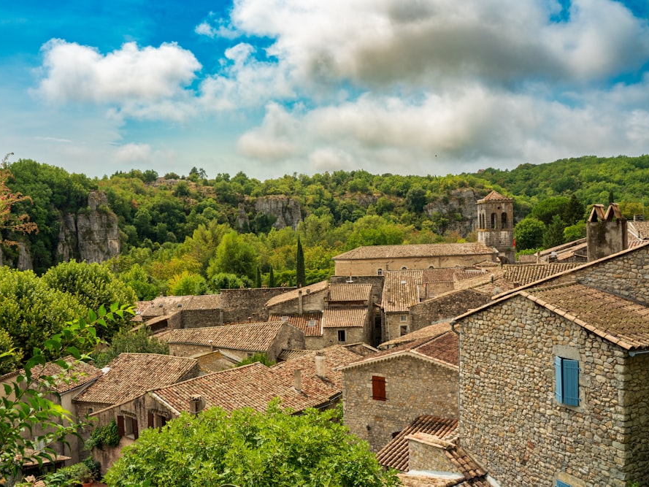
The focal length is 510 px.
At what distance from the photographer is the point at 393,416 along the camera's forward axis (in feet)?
52.5

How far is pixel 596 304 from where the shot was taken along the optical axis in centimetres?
966

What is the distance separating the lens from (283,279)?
6412 cm

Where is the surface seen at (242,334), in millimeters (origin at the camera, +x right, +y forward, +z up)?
(-4772, 29538, -5277)

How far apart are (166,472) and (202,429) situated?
142 cm

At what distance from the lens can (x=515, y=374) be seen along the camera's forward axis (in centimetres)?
1017

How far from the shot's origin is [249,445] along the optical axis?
9.34 meters

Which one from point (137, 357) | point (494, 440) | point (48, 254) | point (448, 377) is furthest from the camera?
point (48, 254)

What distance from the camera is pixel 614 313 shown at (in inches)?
365

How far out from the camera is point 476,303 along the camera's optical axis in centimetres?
2407

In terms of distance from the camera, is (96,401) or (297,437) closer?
(297,437)

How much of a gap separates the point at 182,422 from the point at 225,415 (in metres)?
0.92

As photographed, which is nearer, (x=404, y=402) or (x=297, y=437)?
(x=297, y=437)

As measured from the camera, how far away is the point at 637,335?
8.47 m

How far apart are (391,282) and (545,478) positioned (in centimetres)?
2855

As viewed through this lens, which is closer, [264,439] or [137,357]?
[264,439]

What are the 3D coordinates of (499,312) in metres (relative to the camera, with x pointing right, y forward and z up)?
(3.52, 10.45, -1.38)

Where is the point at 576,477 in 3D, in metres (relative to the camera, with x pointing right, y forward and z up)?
(4.40, 9.12, -4.09)

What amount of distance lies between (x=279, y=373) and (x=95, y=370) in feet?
30.3

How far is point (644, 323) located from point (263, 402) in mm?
13494

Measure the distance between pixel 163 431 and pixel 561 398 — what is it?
7362mm

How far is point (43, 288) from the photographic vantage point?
27.3 m

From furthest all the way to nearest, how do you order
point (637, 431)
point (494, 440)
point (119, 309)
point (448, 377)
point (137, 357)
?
point (137, 357)
point (448, 377)
point (494, 440)
point (637, 431)
point (119, 309)
